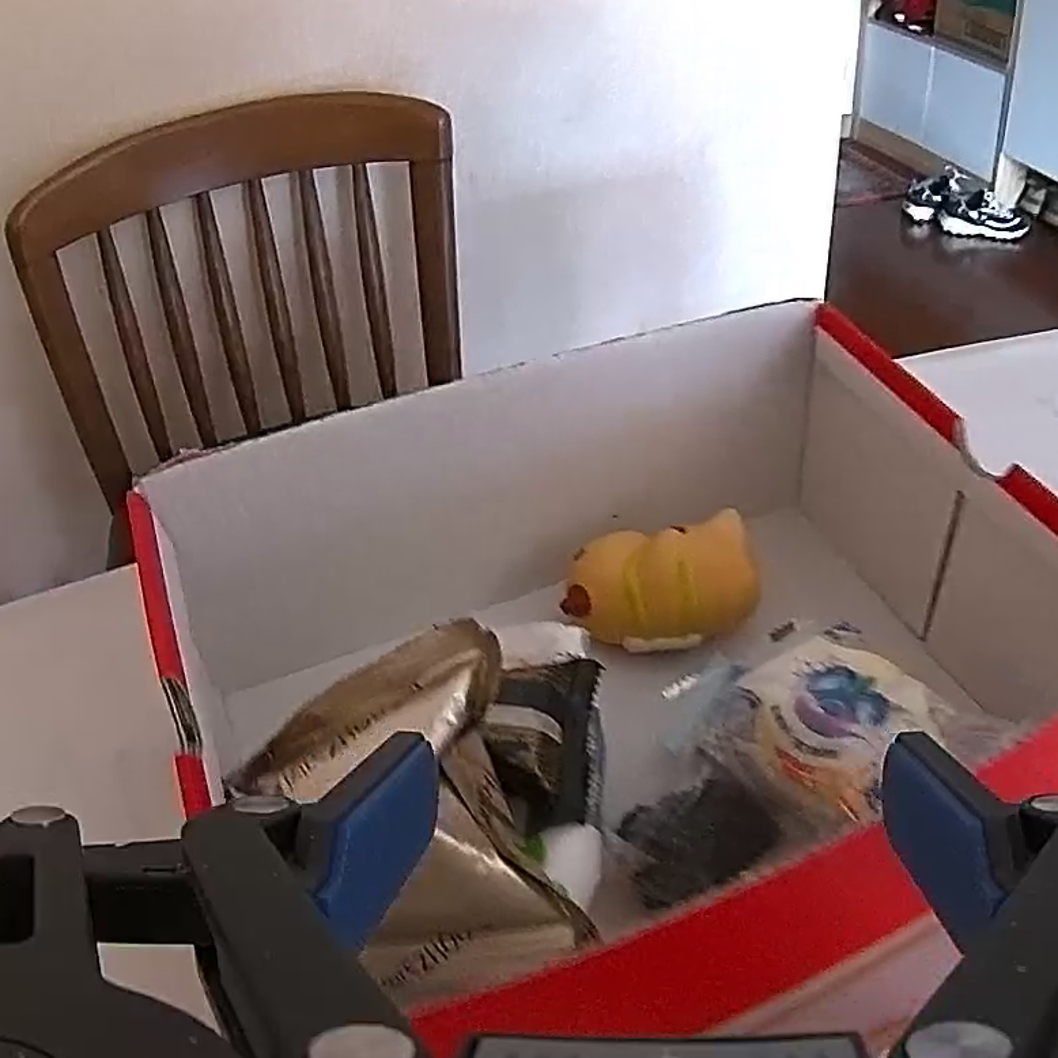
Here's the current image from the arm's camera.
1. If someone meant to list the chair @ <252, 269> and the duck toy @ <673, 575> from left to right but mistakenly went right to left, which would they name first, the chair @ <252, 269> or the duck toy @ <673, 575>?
the duck toy
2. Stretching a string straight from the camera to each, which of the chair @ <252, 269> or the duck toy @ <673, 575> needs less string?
the duck toy
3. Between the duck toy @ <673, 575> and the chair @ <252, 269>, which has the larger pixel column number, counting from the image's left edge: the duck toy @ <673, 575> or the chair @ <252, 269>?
the duck toy
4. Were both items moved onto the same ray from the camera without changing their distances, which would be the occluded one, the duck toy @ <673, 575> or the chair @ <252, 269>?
the chair
